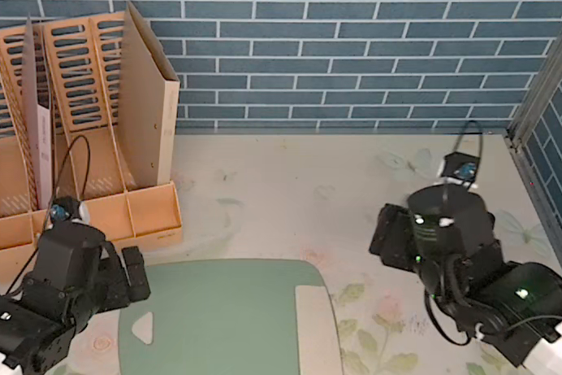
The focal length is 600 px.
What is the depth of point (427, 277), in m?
0.610
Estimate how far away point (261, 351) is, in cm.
92.1
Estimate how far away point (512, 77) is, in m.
1.171
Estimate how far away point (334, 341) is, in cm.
93.6
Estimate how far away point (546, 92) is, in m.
1.182
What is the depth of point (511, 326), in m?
0.511
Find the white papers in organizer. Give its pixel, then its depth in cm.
(39, 119), 86.1 cm
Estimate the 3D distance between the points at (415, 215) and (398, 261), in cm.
13.3
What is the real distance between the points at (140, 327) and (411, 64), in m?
0.698
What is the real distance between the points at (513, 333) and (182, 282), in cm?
59.4
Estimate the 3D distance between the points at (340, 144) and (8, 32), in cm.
66.9
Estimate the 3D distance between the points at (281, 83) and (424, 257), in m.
0.650
